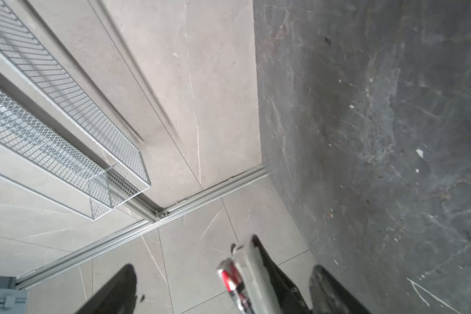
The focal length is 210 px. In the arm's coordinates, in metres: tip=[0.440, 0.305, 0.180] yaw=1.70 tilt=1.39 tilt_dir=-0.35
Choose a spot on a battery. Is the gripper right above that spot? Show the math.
Battery: pixel (233, 283)
Going straight down, the gripper lands: right of the picture
Error right in the picture: about 0.011 m, ignoring height (the point only appears left of the landing spot because of the viewpoint)
Error up in the picture: about -0.011 m
Picture right, in the arm's axes = (cos(yaw), sin(yaw)) = (cos(1.70), sin(1.70)) = (-0.129, 0.992)
Picture up, in the arm's axes = (-sin(yaw), cos(yaw)) = (-0.992, -0.129)
Move = error right * picture right + error up * picture up = 0.011 * (-0.129, 0.992) + (-0.011) * (-0.992, -0.129) = (0.009, 0.012) m
Goal = tip + move = (0.440, 0.305) + (0.009, 0.012) = (0.449, 0.317) m
Distance to move = sqrt(0.009^2 + 0.012^2) = 0.015 m
Lined up (within 0.02 m)? 0.015 < 0.02, so yes
